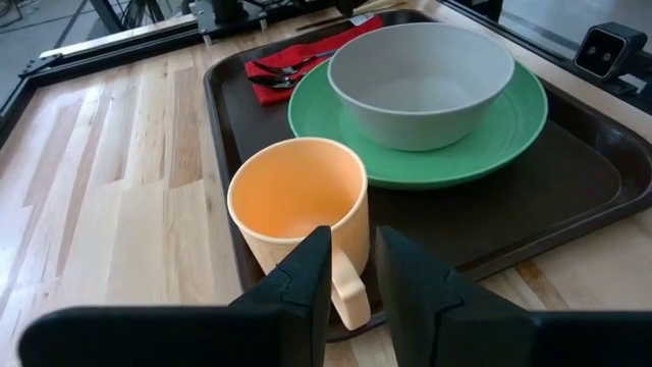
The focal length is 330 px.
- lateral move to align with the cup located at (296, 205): 36 mm to the left
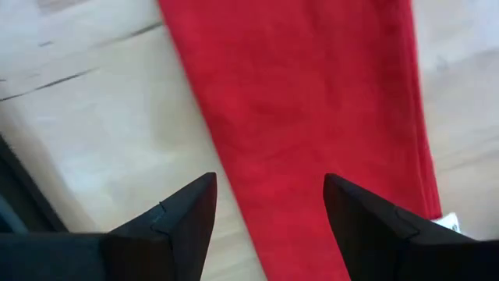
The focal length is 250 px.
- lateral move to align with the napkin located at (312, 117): 23 mm to the right
